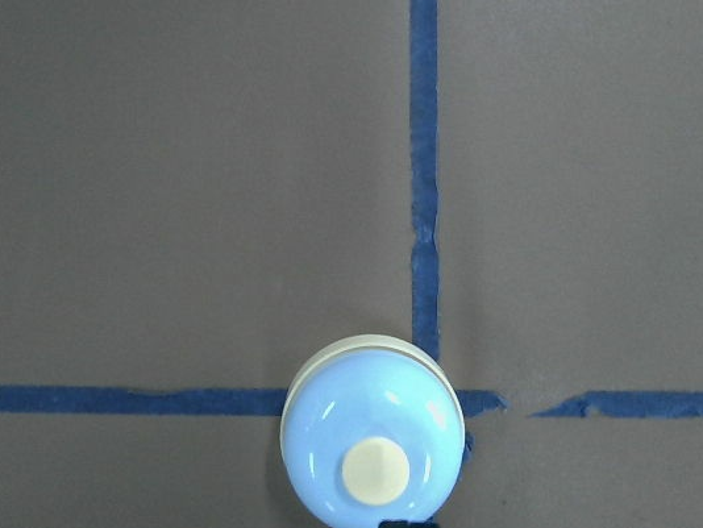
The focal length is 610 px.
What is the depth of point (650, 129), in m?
0.223
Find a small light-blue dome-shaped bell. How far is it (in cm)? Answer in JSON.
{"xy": [375, 456], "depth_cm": 18.0}
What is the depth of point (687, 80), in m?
0.223
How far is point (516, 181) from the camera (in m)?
0.223
